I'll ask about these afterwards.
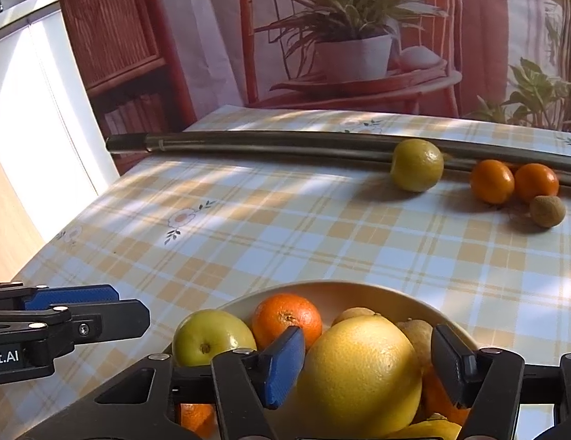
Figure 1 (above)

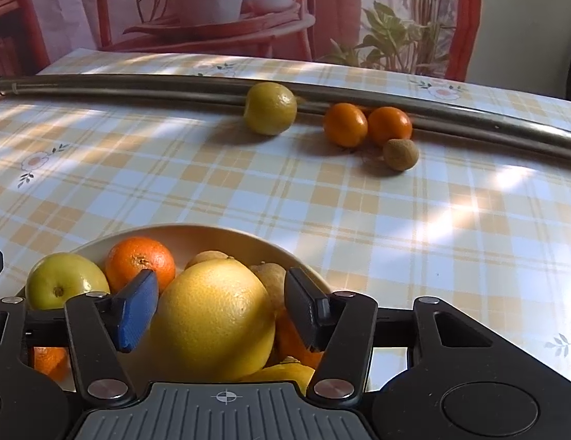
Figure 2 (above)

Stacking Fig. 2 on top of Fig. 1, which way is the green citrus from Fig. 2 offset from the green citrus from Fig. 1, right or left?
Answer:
Left
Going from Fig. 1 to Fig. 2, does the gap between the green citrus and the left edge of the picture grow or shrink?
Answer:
Shrink
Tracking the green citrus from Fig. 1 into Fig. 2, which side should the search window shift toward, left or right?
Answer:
Left
